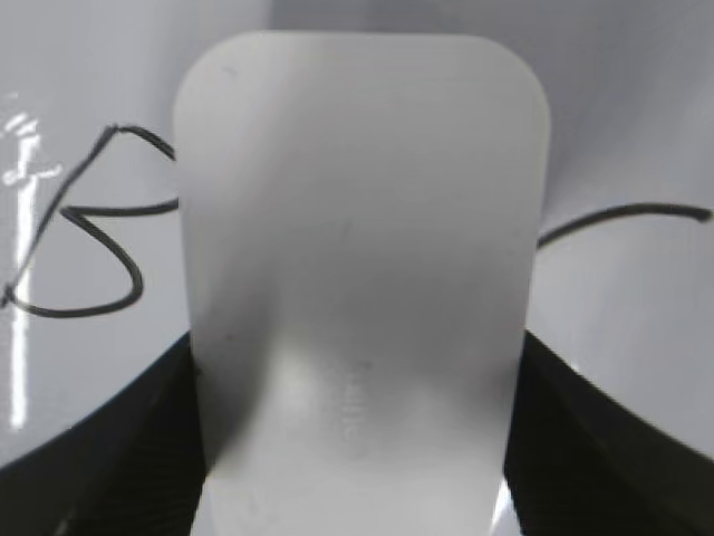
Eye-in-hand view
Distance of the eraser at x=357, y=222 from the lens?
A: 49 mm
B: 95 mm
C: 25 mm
B

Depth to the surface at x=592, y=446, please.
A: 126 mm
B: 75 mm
B

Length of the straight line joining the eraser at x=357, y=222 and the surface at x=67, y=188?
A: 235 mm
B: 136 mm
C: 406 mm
B

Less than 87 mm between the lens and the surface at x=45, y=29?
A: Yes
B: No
B

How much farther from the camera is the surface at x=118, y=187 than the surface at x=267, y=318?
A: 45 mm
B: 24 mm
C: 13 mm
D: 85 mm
D

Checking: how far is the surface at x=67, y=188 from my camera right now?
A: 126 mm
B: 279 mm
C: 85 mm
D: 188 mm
D

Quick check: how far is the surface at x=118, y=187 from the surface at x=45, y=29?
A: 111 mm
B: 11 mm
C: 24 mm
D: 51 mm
D

